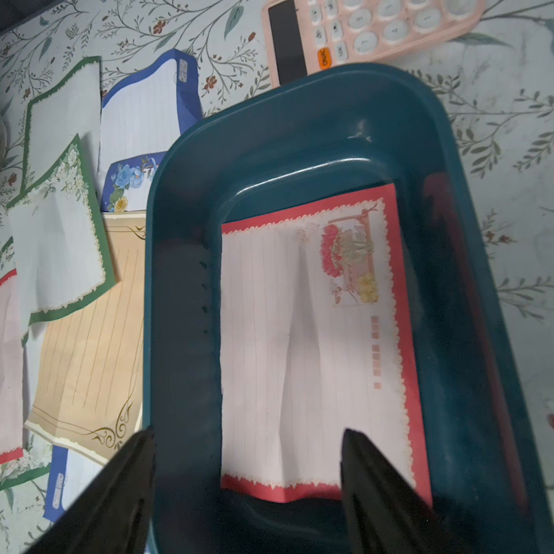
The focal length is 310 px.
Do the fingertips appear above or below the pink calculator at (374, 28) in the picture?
The fingertips appear below the pink calculator at (374, 28) in the picture.
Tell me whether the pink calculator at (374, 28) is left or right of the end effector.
Looks like right.
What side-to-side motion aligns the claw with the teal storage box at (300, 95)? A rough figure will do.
Looks like 3cm to the right.
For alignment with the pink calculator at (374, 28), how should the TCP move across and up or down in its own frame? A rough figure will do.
Move 8cm to the right and 13cm up.
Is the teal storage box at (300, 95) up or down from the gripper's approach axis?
It's up.
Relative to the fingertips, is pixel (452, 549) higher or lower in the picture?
Pixel (452, 549) is lower in the picture.
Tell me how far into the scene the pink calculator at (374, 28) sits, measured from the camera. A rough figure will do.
Maybe 22cm.
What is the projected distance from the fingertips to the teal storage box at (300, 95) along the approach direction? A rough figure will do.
14cm forward.
